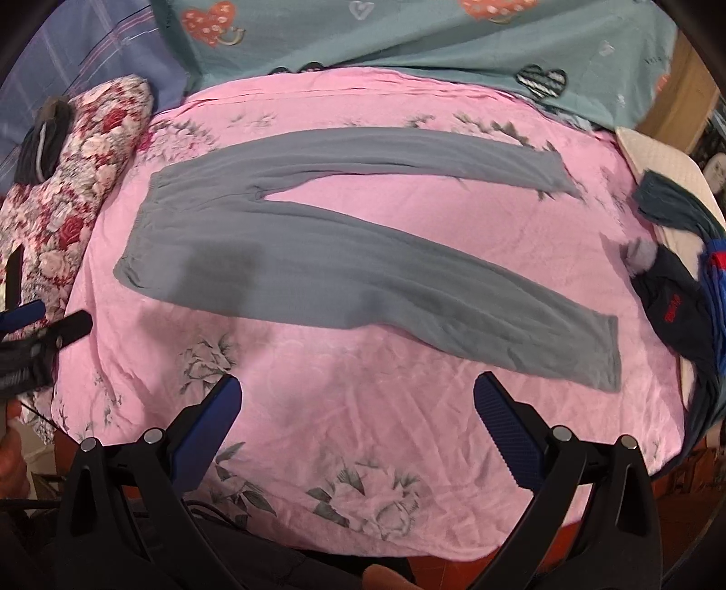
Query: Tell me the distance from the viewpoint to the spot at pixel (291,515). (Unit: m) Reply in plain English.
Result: The spot at pixel (291,515) has a depth from the camera of 0.197 metres.
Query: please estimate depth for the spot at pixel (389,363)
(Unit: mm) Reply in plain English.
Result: The distance from the camera to the spot at pixel (389,363) is 266 millimetres.
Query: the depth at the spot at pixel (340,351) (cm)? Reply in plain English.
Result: Looking through the camera, the spot at pixel (340,351) is about 27.3 centimetres away.
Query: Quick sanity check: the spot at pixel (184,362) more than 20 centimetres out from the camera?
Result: yes
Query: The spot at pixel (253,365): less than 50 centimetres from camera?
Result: yes
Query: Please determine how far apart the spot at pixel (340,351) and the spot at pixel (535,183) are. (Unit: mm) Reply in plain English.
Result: Measured point to point, the spot at pixel (340,351) and the spot at pixel (535,183) are 393 millimetres apart.
